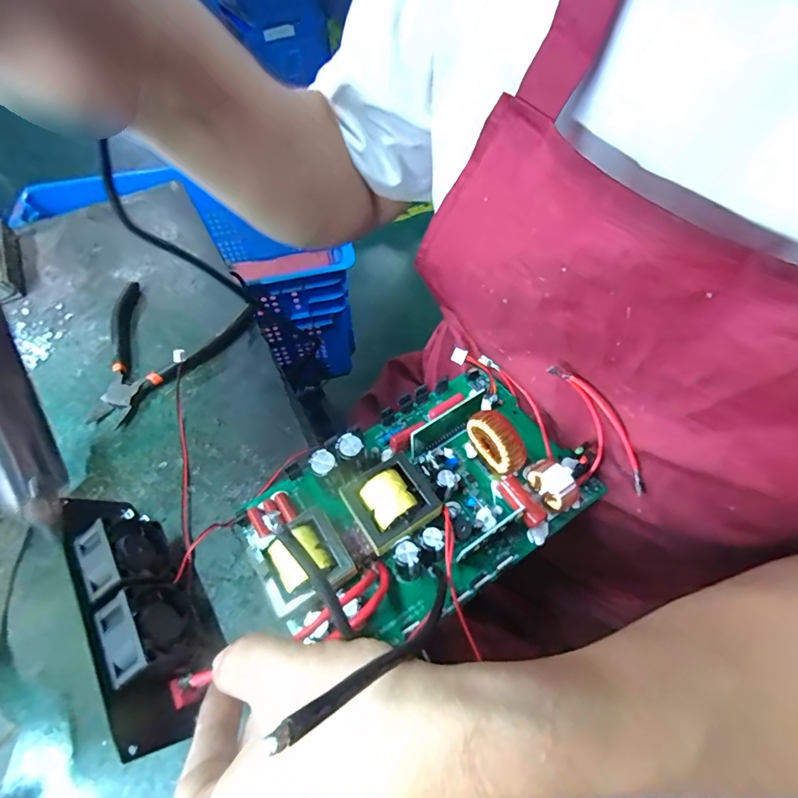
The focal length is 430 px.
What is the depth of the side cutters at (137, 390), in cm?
35.6
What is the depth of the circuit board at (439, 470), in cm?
26.6
